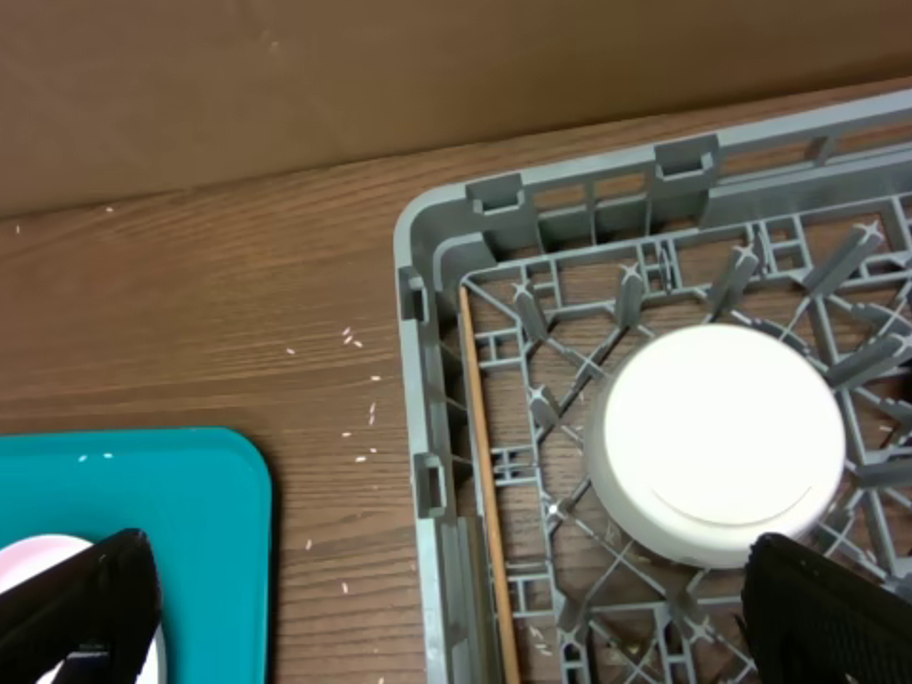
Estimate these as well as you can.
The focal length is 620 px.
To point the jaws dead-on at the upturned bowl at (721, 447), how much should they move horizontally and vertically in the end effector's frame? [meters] Move the gripper 0.12 m right and 0.08 m down.
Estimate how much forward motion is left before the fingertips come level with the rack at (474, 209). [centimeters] About 26 cm along the axis.
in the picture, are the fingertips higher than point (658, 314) No.
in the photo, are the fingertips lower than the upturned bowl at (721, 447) Yes.
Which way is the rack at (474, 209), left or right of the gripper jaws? Going by the photo, right.
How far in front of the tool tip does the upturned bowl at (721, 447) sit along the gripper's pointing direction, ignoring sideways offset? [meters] I'd say 0.15 m.
